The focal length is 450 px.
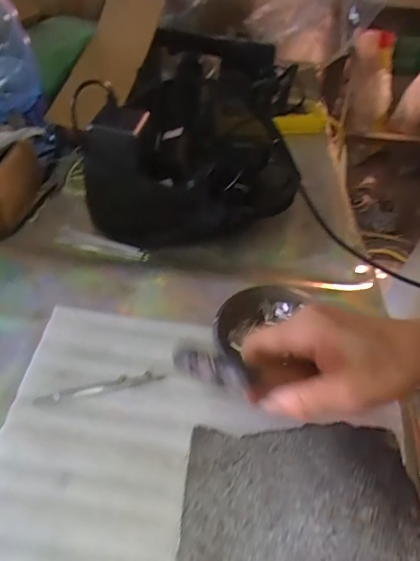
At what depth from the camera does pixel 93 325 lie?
1.392 ft

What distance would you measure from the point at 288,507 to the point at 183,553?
7.0cm

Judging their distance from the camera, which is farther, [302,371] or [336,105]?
[336,105]

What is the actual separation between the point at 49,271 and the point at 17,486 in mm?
221

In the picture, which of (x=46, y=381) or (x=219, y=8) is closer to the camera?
(x=46, y=381)

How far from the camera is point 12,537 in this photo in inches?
12.03

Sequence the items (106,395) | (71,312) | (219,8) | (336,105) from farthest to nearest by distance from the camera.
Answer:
(336,105)
(219,8)
(71,312)
(106,395)

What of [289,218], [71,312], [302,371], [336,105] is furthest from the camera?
[336,105]

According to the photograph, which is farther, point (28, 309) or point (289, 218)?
point (289, 218)

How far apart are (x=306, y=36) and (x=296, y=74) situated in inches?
5.20

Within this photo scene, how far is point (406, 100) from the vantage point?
143.1cm

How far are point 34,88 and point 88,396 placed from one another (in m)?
0.401

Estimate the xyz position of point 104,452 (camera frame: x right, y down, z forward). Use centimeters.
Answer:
(-8.3, 13.5, 34.8)

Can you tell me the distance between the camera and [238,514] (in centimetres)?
27.4

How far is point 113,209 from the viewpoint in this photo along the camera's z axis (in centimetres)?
52.1

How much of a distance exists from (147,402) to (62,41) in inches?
21.85

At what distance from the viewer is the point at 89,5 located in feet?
2.328

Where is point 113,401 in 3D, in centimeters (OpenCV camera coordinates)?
(-8.1, 10.2, 37.7)

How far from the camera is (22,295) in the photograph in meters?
0.447

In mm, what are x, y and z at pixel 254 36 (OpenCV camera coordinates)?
(85, -469, 855)

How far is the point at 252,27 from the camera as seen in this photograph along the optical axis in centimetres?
82.9

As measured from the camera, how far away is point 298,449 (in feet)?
0.994

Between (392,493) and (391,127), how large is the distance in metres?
1.551
